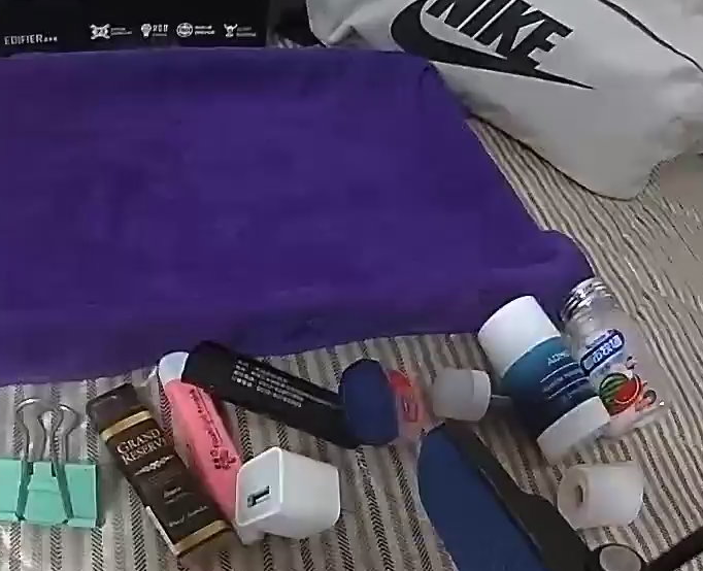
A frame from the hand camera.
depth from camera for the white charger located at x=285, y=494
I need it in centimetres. 21.0 centimetres
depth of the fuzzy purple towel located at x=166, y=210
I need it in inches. 12.7 inches
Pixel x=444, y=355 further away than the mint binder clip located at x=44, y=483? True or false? true
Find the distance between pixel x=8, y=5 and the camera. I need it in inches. 14.3 inches
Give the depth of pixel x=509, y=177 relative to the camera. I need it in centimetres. 42.8 centimetres
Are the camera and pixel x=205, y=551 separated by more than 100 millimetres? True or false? true
